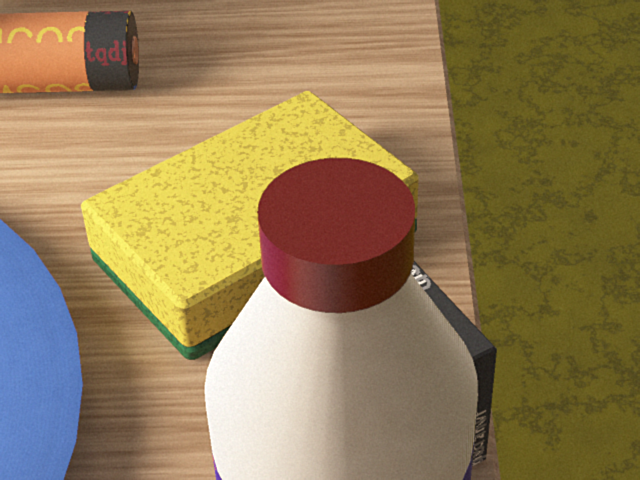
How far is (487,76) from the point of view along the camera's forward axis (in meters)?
1.896

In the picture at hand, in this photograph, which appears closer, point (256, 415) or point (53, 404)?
point (256, 415)

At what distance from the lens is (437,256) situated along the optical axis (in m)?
0.475

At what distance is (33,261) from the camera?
0.456 meters

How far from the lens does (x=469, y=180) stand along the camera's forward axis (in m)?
1.733

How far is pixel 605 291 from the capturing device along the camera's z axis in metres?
1.580

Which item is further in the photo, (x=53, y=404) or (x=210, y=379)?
(x=53, y=404)

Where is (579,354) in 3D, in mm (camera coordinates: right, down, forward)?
(301, 133, 1509)

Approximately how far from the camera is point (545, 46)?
1945mm

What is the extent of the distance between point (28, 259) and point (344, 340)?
232 mm

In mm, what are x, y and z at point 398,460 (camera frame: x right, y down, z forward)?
(16, 44, 261)

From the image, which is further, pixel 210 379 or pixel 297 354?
pixel 210 379

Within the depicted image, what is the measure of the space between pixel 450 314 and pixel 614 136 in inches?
57.68

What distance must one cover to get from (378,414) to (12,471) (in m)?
0.177

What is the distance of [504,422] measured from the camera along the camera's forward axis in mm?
1442

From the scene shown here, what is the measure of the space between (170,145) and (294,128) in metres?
0.065

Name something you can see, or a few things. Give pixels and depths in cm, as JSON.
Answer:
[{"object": "battery", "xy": [68, 51], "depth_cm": 52.9}]

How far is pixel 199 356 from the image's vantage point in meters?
0.442
